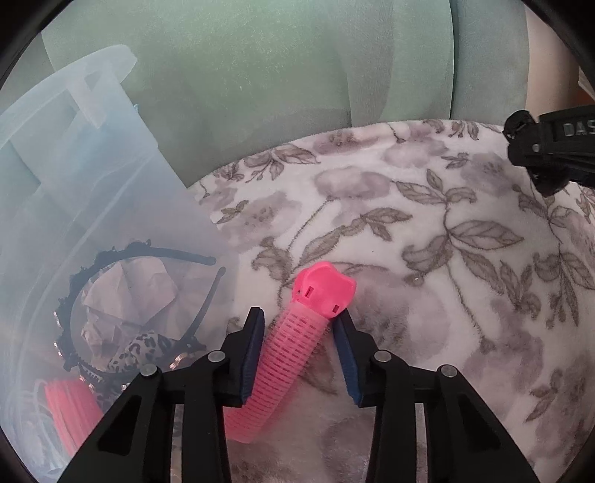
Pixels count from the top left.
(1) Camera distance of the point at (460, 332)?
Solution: 90 millimeters
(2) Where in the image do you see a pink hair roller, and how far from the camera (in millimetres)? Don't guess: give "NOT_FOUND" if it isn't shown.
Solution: (286, 352), 97 millimeters
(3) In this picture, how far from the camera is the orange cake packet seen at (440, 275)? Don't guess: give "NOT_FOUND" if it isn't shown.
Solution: NOT_FOUND
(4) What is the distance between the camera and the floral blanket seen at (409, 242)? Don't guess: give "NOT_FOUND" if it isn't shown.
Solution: 129 millimeters
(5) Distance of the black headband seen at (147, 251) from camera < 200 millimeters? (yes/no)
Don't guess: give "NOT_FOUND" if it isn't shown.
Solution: yes
